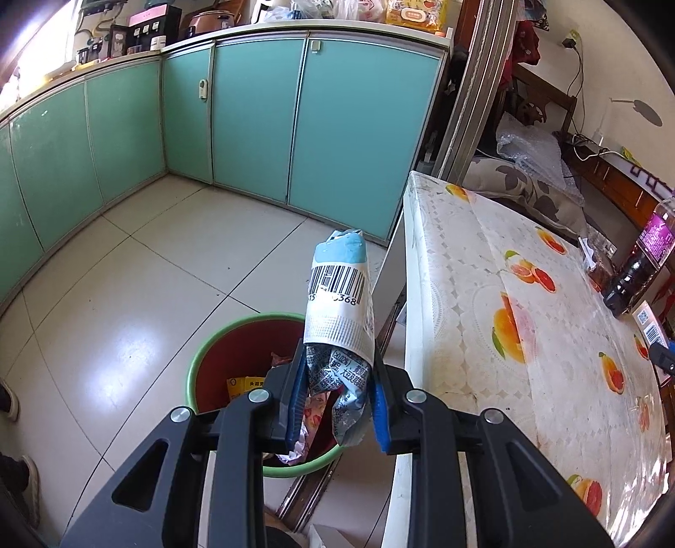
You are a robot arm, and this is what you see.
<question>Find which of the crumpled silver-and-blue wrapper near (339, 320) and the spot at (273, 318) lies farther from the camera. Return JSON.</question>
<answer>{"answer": "spot at (273, 318)"}</answer>
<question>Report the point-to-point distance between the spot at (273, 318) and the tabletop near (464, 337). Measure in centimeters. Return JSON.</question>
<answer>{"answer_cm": 29.8}</answer>
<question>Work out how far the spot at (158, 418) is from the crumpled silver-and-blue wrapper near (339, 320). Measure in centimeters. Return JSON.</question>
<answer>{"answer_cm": 59.6}</answer>
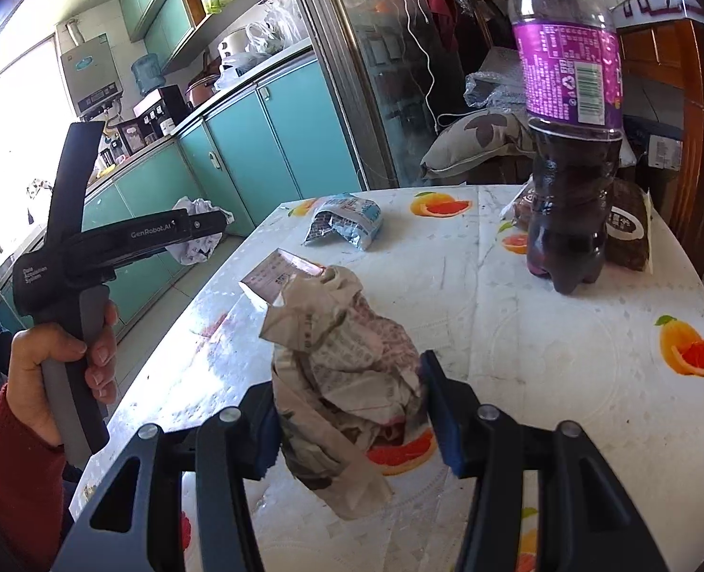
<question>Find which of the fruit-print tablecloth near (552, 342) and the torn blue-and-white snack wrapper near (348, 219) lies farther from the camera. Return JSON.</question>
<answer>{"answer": "torn blue-and-white snack wrapper"}</answer>
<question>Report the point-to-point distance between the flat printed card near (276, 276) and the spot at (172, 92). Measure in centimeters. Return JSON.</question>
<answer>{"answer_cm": 194.2}</answer>
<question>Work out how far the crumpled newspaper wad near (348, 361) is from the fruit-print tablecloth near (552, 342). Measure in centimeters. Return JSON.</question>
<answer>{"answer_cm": 13.9}</answer>
